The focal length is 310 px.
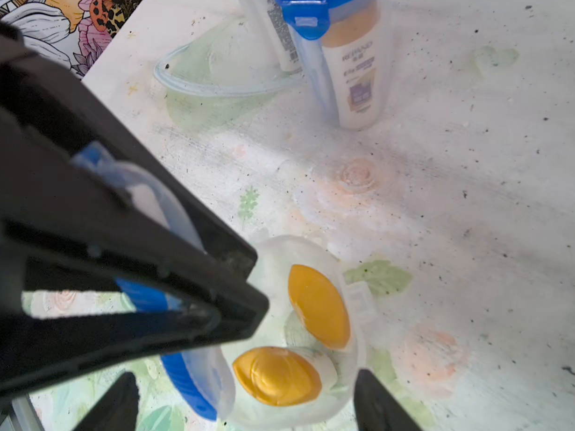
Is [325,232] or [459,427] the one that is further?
[325,232]

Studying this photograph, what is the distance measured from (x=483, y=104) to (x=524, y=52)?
0.193 feet

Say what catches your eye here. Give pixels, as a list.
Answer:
- blue toothbrush (188, 380)
- clear shallow dish (216, 77)
- open clear cup (293, 417)

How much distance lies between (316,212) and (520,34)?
0.239 meters

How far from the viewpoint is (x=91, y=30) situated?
0.573m

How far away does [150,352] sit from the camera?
0.086m

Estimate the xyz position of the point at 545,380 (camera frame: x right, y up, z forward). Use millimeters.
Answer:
(161, -97, 229)

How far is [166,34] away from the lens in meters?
0.489

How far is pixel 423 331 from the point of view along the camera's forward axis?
25.4cm

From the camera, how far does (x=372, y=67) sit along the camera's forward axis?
26.8cm

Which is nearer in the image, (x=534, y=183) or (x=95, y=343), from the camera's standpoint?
(x=95, y=343)

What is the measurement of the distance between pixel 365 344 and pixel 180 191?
21.9cm

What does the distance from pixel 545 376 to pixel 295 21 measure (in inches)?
10.62

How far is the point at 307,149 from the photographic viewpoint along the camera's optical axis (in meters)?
0.336

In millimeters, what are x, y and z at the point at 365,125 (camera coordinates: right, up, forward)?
(75, 84, 325)

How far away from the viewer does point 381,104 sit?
12.46 inches

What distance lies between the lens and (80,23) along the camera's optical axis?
0.554 m

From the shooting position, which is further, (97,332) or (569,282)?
(569,282)
